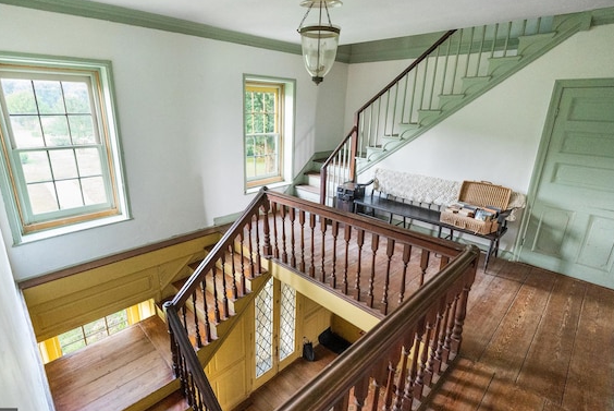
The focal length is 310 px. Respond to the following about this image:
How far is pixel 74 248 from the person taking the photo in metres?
2.97

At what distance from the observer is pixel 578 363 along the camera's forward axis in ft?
6.88

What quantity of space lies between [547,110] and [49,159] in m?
4.82

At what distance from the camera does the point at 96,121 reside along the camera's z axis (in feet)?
9.72

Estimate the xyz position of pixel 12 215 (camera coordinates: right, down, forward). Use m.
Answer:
(-2.60, 0.08, 2.57)

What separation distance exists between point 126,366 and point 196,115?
2.77 metres

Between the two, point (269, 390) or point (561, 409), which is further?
point (269, 390)

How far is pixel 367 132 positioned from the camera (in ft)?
17.0

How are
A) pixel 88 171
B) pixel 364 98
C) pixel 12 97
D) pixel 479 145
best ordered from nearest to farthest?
pixel 12 97 < pixel 88 171 < pixel 479 145 < pixel 364 98

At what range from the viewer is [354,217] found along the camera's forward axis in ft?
7.62

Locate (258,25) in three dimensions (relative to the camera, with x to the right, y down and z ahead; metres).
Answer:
(-0.53, -1.95, 3.27)

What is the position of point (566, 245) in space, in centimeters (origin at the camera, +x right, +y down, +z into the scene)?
(260, 40, 325)

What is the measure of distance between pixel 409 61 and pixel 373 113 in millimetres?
881

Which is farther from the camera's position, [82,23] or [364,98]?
[364,98]

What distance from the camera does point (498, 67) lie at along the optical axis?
3.32 meters

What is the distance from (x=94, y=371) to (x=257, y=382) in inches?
83.4

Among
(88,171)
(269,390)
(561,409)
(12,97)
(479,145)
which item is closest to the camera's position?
(561,409)

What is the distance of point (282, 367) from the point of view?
460cm

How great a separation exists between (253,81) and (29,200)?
286cm

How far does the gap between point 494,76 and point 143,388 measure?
184 inches

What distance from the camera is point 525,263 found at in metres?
3.49

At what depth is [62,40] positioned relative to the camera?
2514 mm

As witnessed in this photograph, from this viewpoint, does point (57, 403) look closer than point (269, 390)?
Yes
